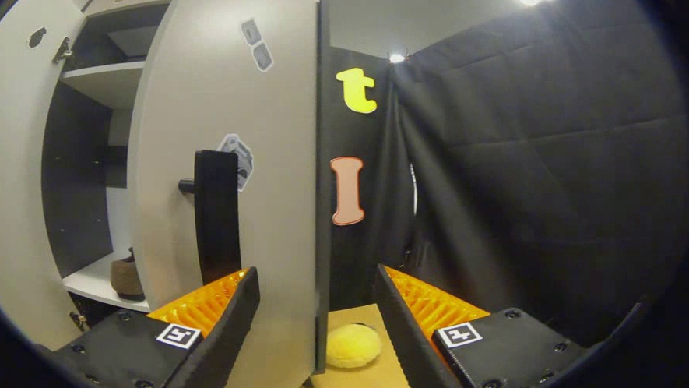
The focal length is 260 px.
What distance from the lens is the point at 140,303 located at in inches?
10.55

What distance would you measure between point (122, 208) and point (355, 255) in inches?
35.42

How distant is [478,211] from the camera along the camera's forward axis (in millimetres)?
860

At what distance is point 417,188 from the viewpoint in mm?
1105

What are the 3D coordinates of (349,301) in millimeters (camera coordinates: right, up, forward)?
(34, -573, 1065)

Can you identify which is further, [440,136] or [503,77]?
[440,136]

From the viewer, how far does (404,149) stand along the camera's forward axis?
112.3 cm

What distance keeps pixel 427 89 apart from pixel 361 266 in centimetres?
94.7

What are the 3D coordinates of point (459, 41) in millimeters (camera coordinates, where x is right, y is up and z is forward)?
(542, 735, 822)

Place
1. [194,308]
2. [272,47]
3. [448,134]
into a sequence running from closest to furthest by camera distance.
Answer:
[194,308] < [272,47] < [448,134]

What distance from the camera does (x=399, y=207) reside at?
1115 millimetres

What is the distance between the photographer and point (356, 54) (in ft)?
3.51

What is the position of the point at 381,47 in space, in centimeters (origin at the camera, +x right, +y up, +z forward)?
(22.4, 89.0, 112.2)

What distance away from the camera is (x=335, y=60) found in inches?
39.86

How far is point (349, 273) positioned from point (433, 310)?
3.331ft

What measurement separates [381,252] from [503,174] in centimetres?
65.1

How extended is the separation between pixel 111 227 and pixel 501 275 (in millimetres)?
1268

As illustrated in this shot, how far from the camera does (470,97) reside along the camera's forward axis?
2.730 feet

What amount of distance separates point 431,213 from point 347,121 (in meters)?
0.58

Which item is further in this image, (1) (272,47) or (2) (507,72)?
(2) (507,72)

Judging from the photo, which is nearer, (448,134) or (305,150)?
(305,150)

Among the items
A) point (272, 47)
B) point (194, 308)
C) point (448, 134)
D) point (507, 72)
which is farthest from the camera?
point (448, 134)

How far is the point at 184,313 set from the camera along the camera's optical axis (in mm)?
83
